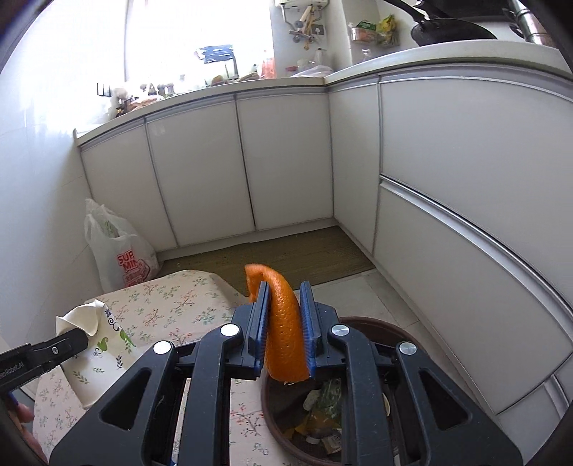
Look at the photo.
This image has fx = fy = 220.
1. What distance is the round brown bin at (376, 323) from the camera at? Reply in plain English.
About 13 inches from the camera.
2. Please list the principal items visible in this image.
Visible are white cabinets, a countertop, a dark pan, a white plastic bag, a patterned cloth, a round bin containing refuse, an orange peel and black gripper parts.
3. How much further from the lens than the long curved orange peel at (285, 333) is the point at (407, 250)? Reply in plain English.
19 inches more distance.
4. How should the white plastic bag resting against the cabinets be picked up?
It should be pinched gently by its gathered upper part and lifted slowly, so that the thin plastic does not tear.
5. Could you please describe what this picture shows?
The picture shows a kitchen with white cabinets in which a black gripper holds an orange peel near an open round bin containing refuse, beside a patterned cloth.
